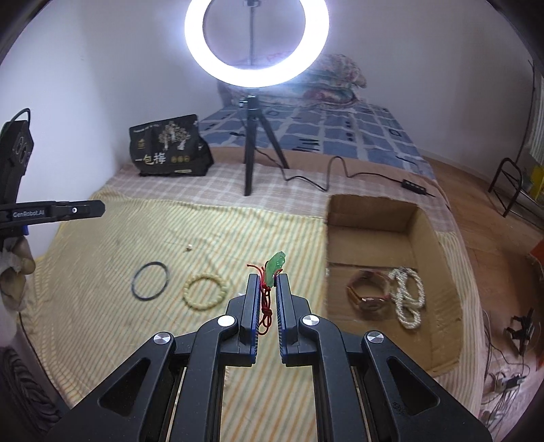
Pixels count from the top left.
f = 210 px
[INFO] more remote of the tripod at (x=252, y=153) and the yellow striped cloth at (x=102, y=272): the tripod
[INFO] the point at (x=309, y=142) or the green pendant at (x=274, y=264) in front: the green pendant at (x=274, y=264)
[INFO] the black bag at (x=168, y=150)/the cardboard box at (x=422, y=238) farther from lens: the black bag
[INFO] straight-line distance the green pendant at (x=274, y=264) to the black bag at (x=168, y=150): 47.0 cm
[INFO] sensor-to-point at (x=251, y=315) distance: 8.0 cm
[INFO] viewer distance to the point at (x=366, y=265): 27.8 cm
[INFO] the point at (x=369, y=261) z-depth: 28.2 cm
